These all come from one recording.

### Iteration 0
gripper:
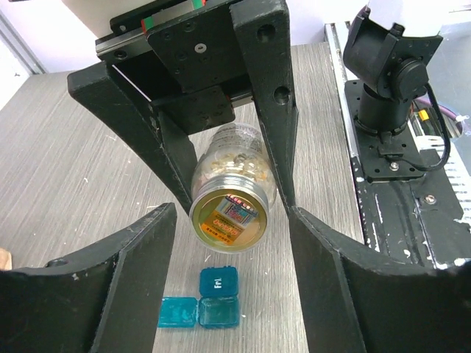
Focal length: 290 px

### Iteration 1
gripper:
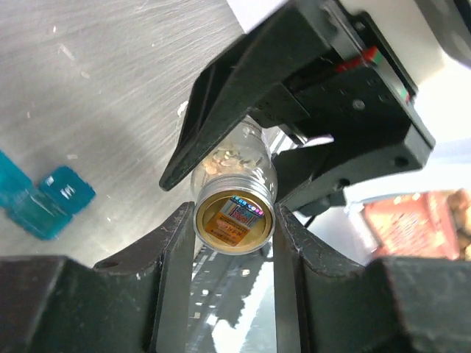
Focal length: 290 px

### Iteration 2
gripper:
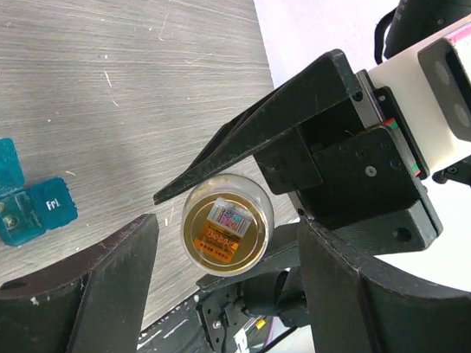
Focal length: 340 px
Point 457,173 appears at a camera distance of 0.220 meters.
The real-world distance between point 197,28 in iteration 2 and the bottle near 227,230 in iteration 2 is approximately 0.424 meters.
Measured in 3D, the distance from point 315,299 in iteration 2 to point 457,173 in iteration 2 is 0.161 meters.
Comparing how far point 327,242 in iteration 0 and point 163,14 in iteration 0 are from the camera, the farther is point 163,14 in iteration 0.
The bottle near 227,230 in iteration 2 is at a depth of 0.151 meters.
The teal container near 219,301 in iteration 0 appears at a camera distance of 0.287 meters.
